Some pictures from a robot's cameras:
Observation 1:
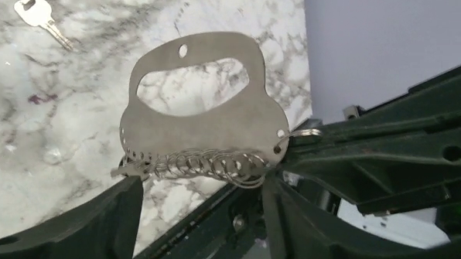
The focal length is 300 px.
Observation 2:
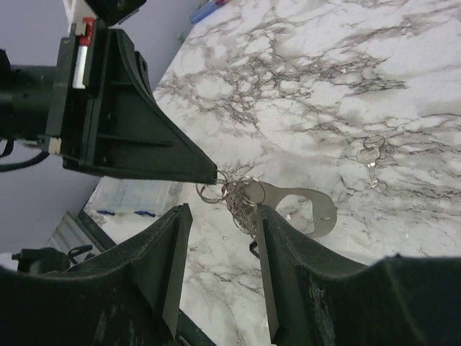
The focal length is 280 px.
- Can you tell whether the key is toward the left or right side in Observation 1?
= left
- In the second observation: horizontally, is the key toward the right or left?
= right
